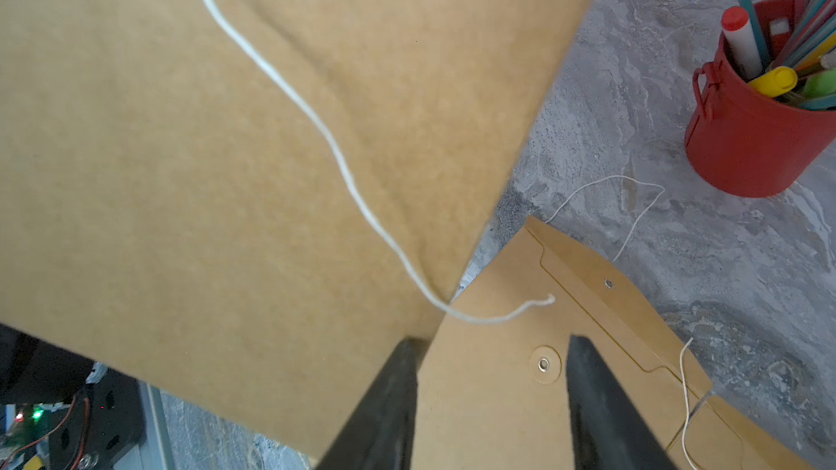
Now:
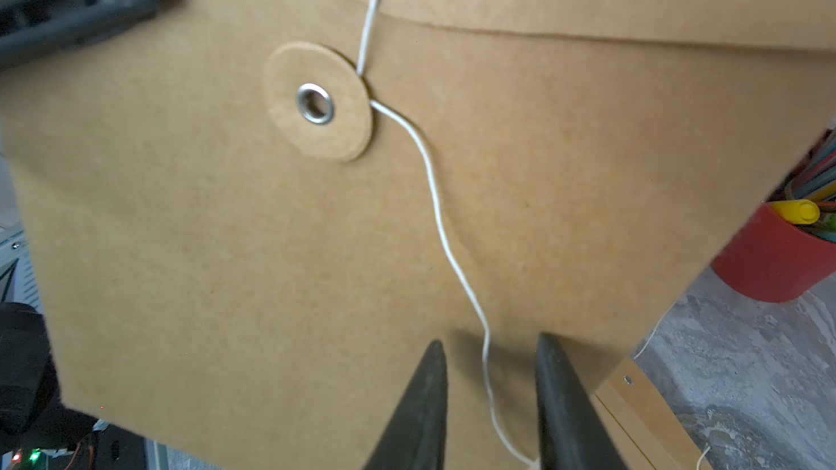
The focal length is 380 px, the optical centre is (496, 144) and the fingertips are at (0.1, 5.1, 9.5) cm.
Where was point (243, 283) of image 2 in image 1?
[59, 137]
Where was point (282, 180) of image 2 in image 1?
out of view
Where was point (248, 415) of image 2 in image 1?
[130, 312]
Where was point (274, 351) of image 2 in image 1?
[124, 229]
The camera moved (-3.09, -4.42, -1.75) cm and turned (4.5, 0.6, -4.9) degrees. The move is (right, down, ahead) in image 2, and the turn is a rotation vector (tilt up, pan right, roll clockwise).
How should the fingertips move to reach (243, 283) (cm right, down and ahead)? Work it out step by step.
In image 1: (59, 137)
Lens distortion: small
With the camera's turn undone = (59, 137) rotated by (-4.5, -0.6, 4.9) degrees = (52, 129)
Shift in x = 52 - 243 = -191 px
Pixels from centre = 52 - 496 = -444 px
Depth = (focal length · move right - pixels from centre · move ahead) / shift = (380 · (-3.09) - (-444) · (-1.75)) / (-191) = (-1174.2 - 777) / (-191) = -1951.2 / (-191) = 10.2 cm
Right of the camera ≈ -6.8 cm
Down from the camera ≈ 3.5 cm
Offset = (right, down, depth) - fingertips = (-6.8, 3.5, 10.2) - (0.1, 5.1, 9.5) = (-6.9, -1.6, 0.7) cm
Would the fingertips close on that exact spot? no
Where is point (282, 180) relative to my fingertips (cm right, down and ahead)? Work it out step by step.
In image 1: out of view, so can't triangulate
Depth ≈ 9.0 cm
Right of the camera = (x - centre x) · depth / focal length = (282 - 496) · 9.0 / 380 = -5.1 cm
Down from the camera = (y - centre y) · depth / focal length = (180 - 144) · 9.0 / 380 = 0.9 cm
Offset = (right, down, depth) - fingertips = (-5.1, 0.9, 9.0) - (0.1, 5.1, 9.5) = (-5.2, -4.2, -0.5) cm
Would the fingertips close on that exact spot? no
